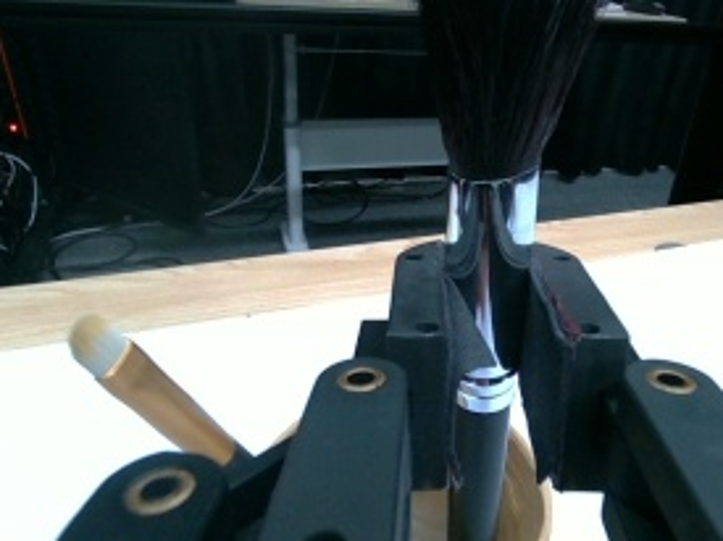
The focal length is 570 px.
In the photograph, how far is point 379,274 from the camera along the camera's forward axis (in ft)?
1.33

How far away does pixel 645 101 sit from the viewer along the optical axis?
2200 mm

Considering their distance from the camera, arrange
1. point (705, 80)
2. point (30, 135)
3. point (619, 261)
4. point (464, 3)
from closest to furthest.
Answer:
point (464, 3) → point (619, 261) → point (705, 80) → point (30, 135)

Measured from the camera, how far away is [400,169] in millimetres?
2087

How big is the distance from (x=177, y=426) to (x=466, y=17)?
0.07 metres

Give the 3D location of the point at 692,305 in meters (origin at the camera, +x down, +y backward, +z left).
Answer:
(0.023, -0.350, -0.217)

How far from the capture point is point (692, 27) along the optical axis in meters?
1.13

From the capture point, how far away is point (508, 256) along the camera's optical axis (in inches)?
3.49

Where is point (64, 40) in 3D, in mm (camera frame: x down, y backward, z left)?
(-578, -1514, 737)

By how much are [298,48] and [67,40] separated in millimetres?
570

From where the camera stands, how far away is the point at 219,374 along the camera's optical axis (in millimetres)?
293

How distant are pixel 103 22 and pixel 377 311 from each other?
75.1cm

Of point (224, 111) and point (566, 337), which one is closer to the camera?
point (566, 337)

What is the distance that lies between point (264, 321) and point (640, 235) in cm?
32.5

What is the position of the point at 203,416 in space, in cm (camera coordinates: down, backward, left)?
(2.1, -8.5, 2.2)

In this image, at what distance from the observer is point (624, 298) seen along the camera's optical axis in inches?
14.05

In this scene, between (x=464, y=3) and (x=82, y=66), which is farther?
(x=82, y=66)

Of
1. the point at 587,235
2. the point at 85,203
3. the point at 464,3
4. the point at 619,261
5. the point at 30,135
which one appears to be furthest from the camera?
the point at 85,203

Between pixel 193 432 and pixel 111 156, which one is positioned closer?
pixel 193 432

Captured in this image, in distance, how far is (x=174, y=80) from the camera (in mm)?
1415

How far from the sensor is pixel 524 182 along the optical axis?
0.276 ft

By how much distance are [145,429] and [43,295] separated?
0.541 ft

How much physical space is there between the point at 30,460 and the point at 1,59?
1.67m
